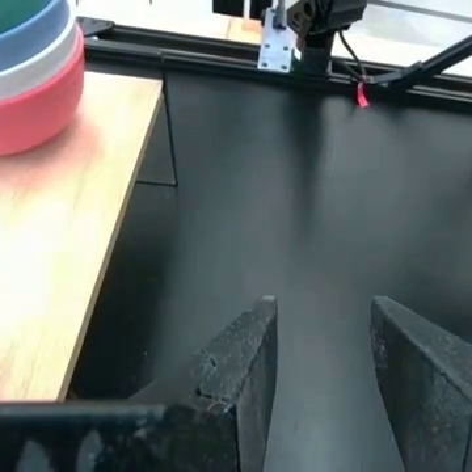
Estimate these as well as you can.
For pointing straight at the red bowl seen at <1, 129>, is the needed shift up or down in the camera frame?

Up, in the image.

